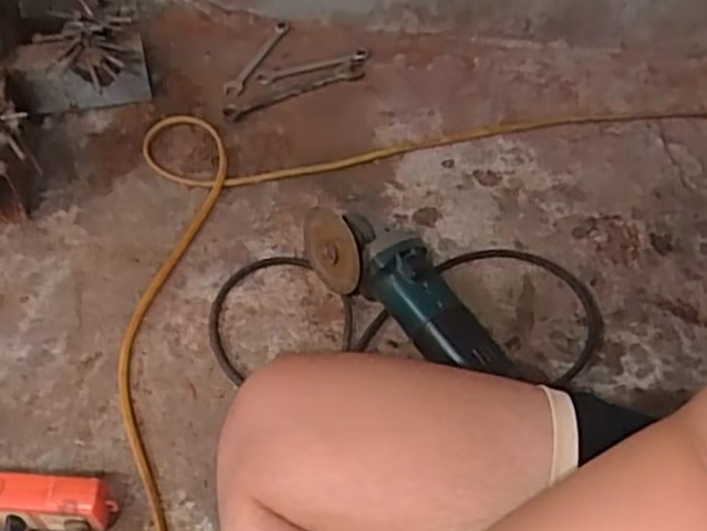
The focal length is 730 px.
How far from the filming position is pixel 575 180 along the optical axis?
0.888 m

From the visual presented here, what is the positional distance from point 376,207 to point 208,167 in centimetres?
20.6

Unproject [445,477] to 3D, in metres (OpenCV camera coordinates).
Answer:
(0.059, 0.138, 0.474)

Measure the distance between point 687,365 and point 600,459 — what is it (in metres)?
0.371

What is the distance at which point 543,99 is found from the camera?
963 mm

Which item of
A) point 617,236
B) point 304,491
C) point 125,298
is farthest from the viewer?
point 617,236

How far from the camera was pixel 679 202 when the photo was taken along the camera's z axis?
87.7cm

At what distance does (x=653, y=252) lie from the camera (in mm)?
843

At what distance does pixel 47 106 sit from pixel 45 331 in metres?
0.299

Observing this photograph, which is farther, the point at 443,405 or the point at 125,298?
the point at 125,298

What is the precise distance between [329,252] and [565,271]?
0.861 feet

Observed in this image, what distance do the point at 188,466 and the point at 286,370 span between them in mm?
200

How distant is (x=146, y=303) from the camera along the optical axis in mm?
768

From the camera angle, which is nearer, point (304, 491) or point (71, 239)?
point (304, 491)

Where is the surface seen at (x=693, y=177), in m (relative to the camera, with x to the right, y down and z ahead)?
(0.393, -0.100, 0.901)

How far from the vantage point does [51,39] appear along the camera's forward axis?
31.61 inches

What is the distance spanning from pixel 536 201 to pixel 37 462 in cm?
61.0

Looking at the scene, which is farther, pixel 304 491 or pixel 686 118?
pixel 686 118

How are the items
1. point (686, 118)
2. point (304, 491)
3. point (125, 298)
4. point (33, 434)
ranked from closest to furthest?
point (304, 491) → point (33, 434) → point (125, 298) → point (686, 118)

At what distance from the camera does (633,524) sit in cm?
40.0

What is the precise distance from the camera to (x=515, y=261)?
82.7 centimetres

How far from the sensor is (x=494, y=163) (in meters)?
0.899

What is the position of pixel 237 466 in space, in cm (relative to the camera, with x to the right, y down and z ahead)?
(-8.5, 14.7, 52.4)
